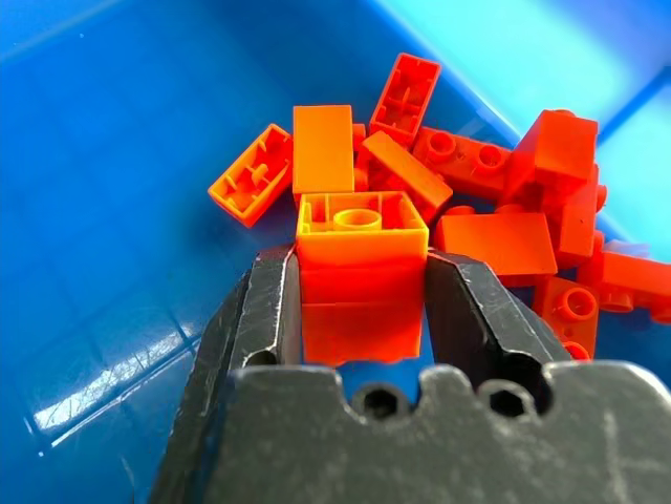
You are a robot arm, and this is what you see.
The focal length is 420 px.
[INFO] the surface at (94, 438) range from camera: 12.4 centimetres
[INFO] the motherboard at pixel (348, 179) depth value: Not in the image
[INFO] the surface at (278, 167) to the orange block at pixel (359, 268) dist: 5.9 centimetres
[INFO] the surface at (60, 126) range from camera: 15.7 centimetres
